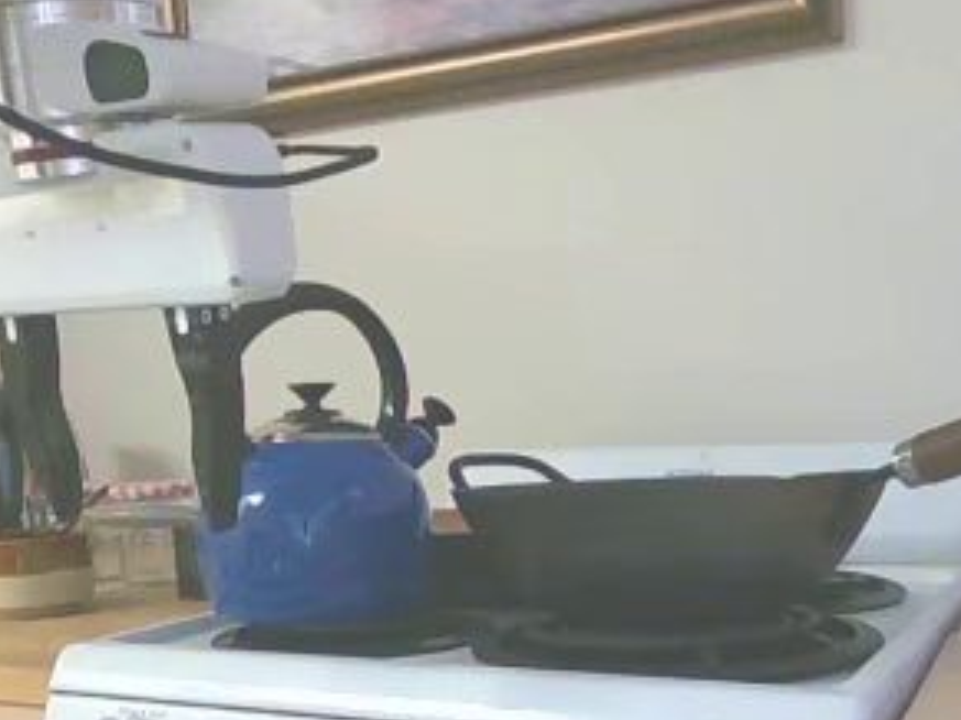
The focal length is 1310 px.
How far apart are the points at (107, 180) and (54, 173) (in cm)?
2.9
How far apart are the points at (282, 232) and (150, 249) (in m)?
0.06
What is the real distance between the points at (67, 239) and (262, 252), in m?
0.10
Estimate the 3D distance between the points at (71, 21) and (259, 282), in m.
0.13
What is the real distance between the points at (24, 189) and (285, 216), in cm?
12.9
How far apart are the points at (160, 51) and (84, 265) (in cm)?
10.7
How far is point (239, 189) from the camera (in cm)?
51.9
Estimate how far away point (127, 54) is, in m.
0.51
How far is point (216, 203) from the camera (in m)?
0.52
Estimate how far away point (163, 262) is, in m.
0.55
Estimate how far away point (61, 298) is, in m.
0.58
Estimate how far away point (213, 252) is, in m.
0.53
